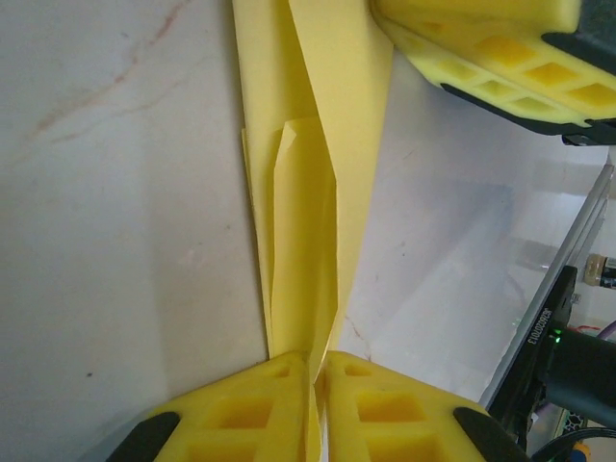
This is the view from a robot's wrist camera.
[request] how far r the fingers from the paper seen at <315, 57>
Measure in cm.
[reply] 7.2
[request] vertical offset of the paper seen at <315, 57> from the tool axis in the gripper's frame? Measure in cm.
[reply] 7.0 up
